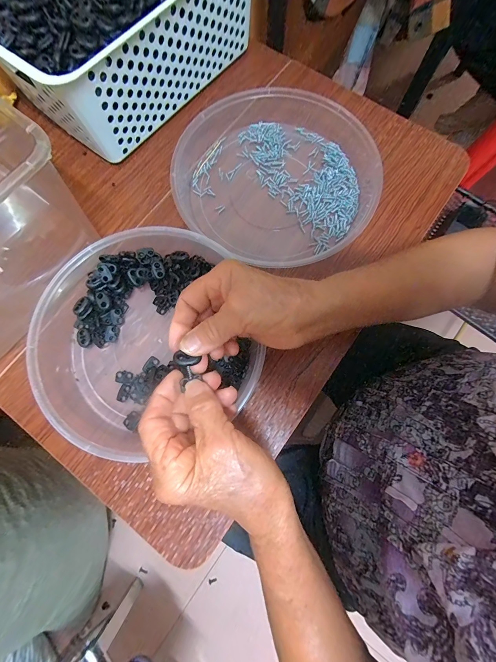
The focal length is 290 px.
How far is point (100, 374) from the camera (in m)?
0.27
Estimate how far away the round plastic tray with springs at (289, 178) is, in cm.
34.4
